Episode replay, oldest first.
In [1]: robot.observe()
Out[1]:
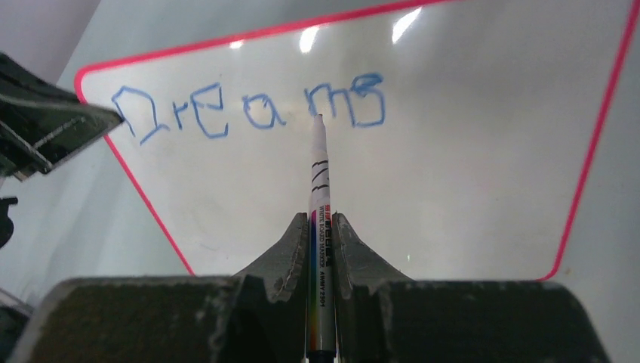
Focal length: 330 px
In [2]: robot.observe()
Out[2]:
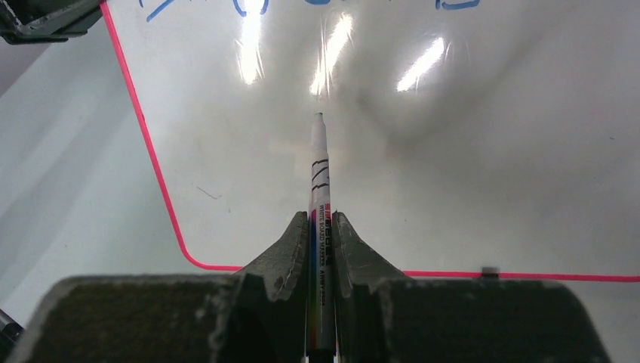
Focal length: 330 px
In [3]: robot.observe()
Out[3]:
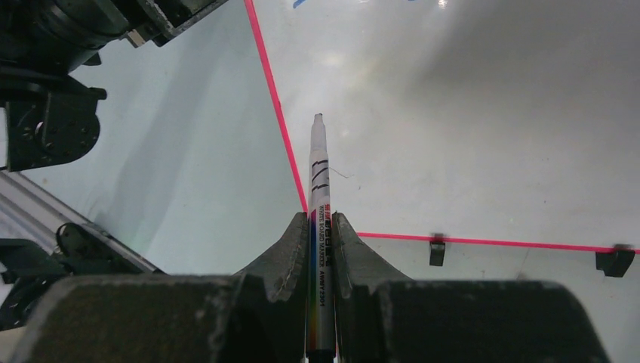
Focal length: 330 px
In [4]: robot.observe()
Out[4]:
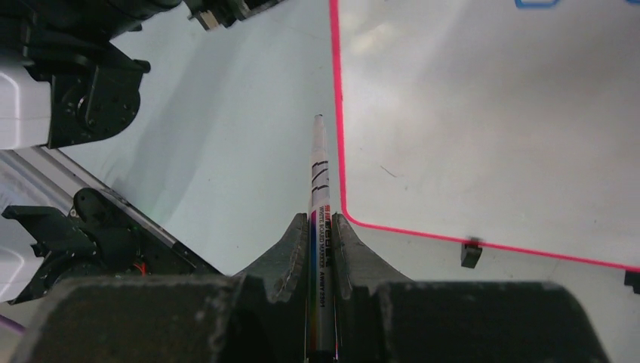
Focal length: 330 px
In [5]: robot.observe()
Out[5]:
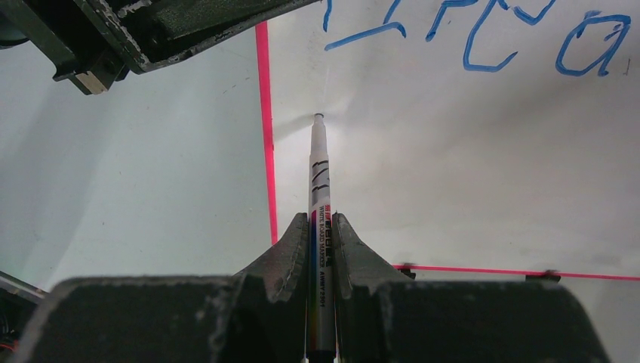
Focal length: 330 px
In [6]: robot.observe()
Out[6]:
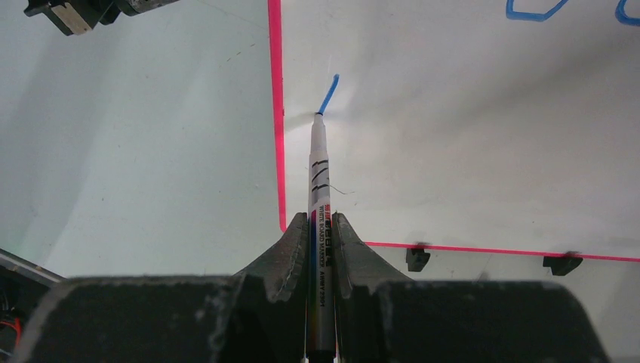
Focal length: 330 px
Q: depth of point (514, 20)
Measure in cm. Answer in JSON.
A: {"result_cm": 14.1}
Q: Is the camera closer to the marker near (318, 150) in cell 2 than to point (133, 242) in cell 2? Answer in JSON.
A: {"result": true}
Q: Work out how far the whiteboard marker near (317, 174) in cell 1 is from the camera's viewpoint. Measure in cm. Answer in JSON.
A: {"result_cm": 15.9}
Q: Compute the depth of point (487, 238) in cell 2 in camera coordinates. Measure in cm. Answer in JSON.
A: {"result_cm": 26.5}
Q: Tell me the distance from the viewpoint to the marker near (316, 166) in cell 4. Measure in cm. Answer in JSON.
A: {"result_cm": 15.5}
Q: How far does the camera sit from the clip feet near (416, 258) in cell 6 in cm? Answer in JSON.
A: {"result_cm": 30.6}
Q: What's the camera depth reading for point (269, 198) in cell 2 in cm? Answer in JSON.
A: {"result_cm": 27.9}
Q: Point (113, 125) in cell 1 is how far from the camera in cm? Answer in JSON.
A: {"result_cm": 28.7}
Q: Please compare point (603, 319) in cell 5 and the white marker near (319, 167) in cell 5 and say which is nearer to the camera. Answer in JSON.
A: {"result": "white marker near (319, 167) in cell 5"}
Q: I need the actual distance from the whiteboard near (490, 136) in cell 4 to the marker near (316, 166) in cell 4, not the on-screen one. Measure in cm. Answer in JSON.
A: {"result_cm": 14.9}
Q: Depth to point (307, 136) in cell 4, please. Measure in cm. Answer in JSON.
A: {"result_cm": 38.7}
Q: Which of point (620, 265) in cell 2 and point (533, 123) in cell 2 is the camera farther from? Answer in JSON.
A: {"result": "point (620, 265) in cell 2"}
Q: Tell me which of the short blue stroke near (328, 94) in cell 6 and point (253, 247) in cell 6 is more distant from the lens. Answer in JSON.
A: {"result": "point (253, 247) in cell 6"}
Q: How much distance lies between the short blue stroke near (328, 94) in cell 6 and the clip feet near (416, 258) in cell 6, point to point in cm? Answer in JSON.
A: {"result_cm": 19.7}
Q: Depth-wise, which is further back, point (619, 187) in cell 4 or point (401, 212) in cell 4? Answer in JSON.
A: {"result": "point (401, 212) in cell 4"}
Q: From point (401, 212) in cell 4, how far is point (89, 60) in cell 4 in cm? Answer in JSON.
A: {"result_cm": 27.6}
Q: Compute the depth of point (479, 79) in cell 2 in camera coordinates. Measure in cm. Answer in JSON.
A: {"result_cm": 21.5}
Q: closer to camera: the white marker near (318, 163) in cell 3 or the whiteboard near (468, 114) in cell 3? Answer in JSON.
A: {"result": "white marker"}
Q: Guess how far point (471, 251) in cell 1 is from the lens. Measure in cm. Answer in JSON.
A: {"result_cm": 33.3}
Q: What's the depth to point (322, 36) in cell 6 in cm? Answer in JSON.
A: {"result_cm": 14.9}
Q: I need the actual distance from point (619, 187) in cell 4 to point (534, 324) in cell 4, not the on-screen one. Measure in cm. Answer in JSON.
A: {"result_cm": 28.7}
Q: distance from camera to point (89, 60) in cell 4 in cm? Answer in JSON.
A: {"result_cm": 20.9}
